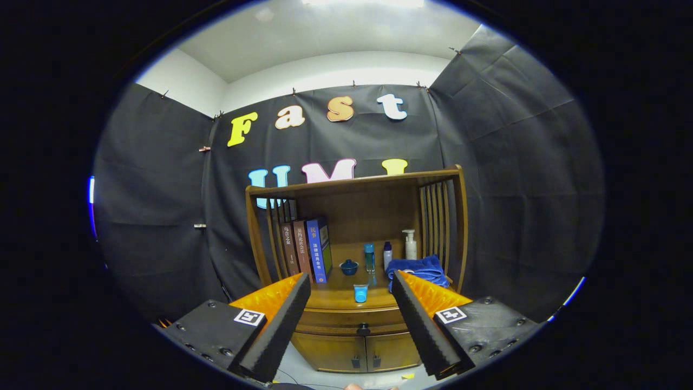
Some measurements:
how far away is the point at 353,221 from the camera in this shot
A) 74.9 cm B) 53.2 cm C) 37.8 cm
A
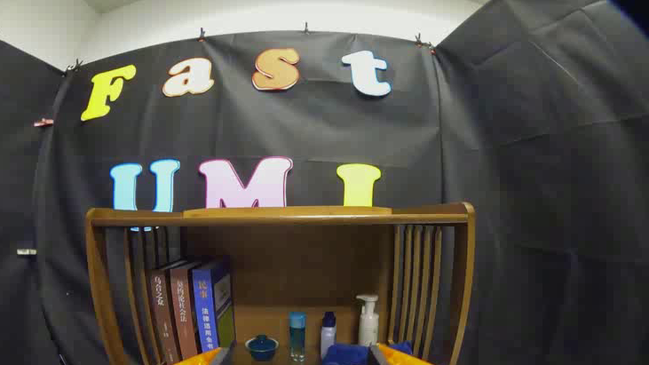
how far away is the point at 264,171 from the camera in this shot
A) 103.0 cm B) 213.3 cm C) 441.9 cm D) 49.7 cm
A
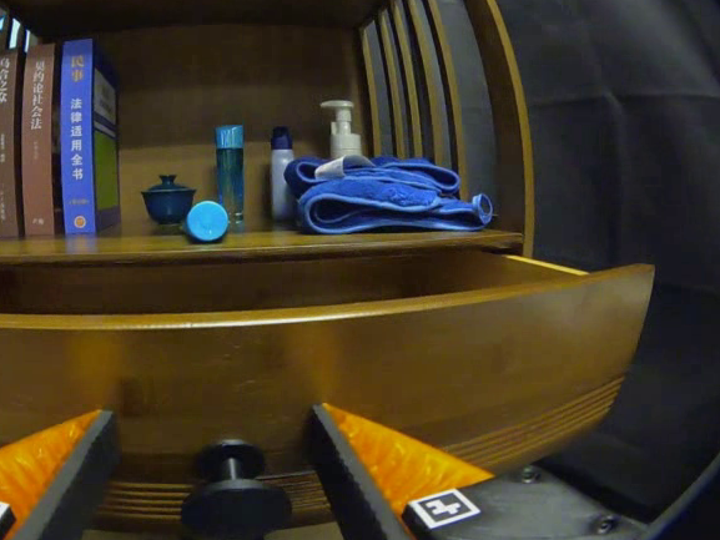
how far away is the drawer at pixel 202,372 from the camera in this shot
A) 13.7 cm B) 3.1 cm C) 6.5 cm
A
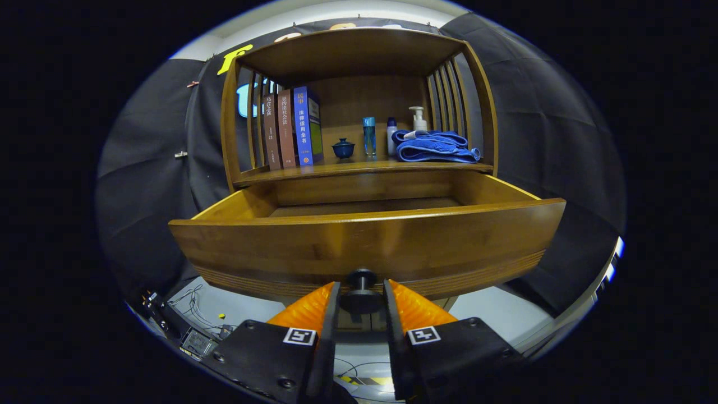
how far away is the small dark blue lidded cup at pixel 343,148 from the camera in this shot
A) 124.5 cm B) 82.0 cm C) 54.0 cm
C
